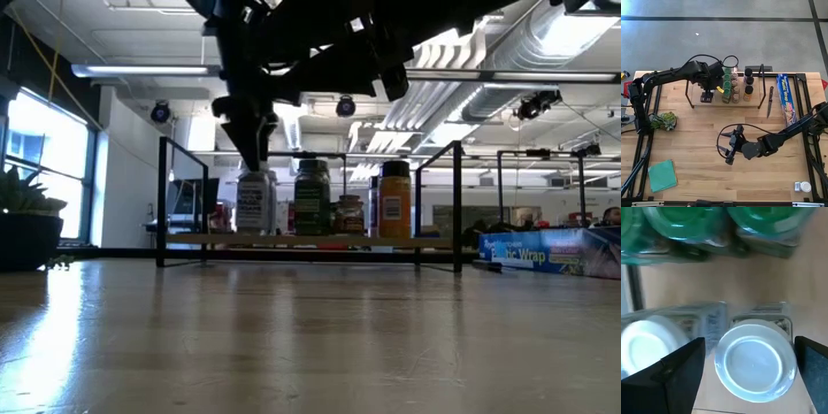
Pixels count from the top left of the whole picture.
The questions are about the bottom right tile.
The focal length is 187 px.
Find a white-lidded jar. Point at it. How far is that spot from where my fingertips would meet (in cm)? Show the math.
Where the fingertips would meet: pixel (751, 344), depth ≈ 11.0 cm
White-lidded jar: pixel (755, 359), depth ≈ 9.2 cm
Ahead = object depth - fingertip depth = 9.2 - 11.0 = -1.8 cm
Right of the fingertips ≈ 0.0 cm
Down from the fingertips ≈ 0.4 cm
Straight-line distance = √(ahead² + right² + down²) = √((-1.8)² + 0.0² + 0.4²) = 1.8 cm
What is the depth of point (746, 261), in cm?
19.3
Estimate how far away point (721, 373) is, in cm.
9.6
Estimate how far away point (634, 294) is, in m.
0.256
